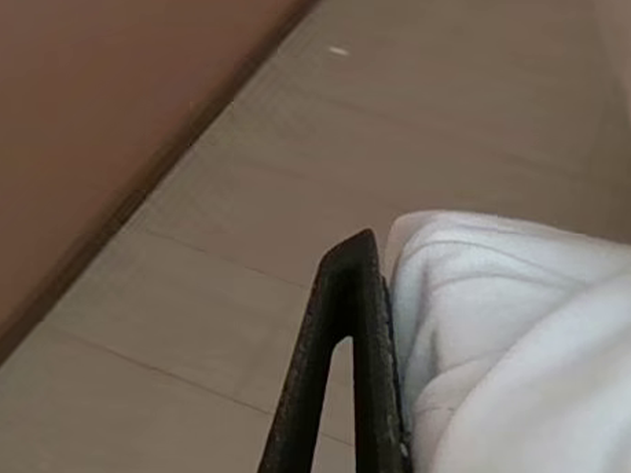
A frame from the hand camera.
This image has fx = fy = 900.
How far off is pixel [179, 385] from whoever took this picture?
about 1010 millimeters
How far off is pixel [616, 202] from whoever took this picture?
about 1290 millimeters
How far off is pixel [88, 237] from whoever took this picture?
about 1091 millimeters
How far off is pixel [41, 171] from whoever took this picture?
about 963 millimeters
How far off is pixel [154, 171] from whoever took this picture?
about 1191 millimeters
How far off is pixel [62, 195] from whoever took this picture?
about 1016 millimeters
